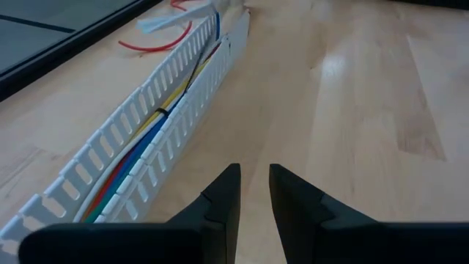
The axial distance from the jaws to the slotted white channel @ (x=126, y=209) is 3.2 cm.
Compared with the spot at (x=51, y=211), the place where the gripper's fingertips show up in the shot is higher.
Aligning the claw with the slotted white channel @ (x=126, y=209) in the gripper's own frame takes 8.2 cm to the left and 4.4 cm down.
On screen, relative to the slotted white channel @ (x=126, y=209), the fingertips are higher.
